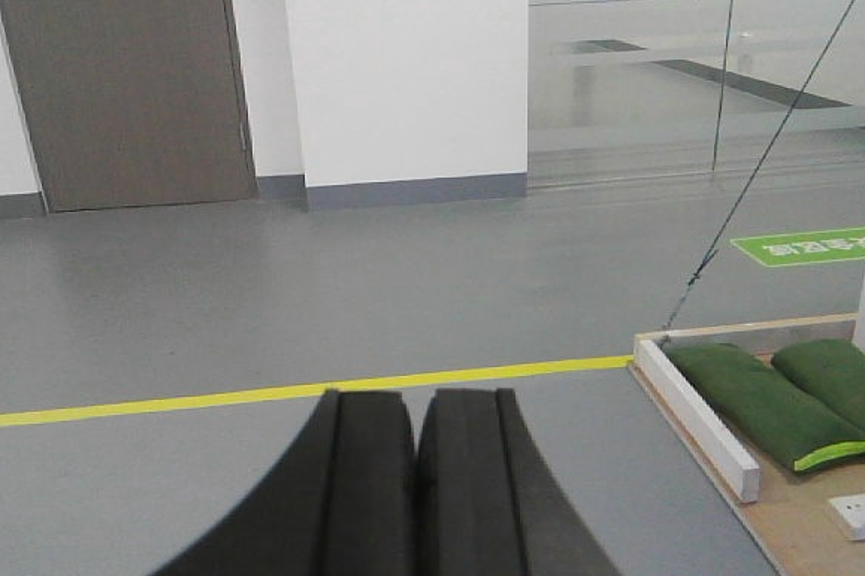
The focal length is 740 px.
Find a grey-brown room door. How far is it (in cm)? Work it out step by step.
Pixel: (118, 61)
Edges: (15, 76), (236, 46)
Size in pixels = √((236 - 15)² + (76 - 46)²) = 223 px
Actual size ≈ 89.5 cm
Distance from the camera = focal length × actual size / size in pixels = 740 × 89.5 / 223 = 297.0 cm
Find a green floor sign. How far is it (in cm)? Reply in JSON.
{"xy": [804, 246], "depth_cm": 252.7}
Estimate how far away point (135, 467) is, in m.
1.573
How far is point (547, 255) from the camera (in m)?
2.549
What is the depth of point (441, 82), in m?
3.001
